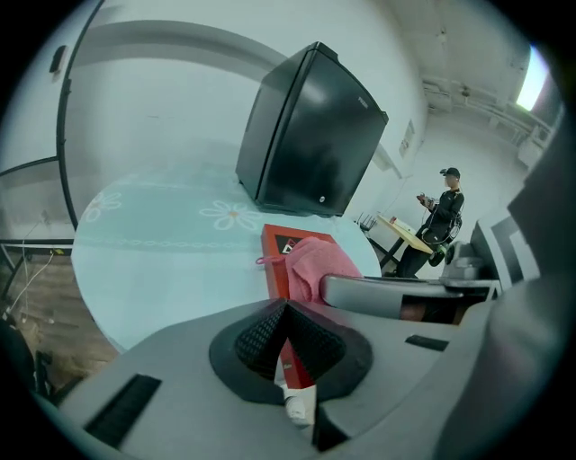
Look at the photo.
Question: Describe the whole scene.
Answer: A gripper reaches over a table with a pale blue, flower-patterned cover, where a pink cloth lies on a red box in front of a small black fridge. In the background on the right, a person in dark clothes and a cap stands by another table in a white-walled room.

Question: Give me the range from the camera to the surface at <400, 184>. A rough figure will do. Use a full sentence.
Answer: Looking through the camera, the surface at <400, 184> is about 83 inches away.

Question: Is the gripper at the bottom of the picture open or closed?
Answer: It looks partly open

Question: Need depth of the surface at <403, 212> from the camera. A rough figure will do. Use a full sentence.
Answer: The surface at <403, 212> is at a depth of 81 inches.

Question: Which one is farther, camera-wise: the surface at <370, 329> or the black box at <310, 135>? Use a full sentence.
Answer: For the surface at <370, 329> versus the black box at <310, 135>, the deeper object is the black box at <310, 135>.

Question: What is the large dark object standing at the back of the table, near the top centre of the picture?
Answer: A black mini fridge

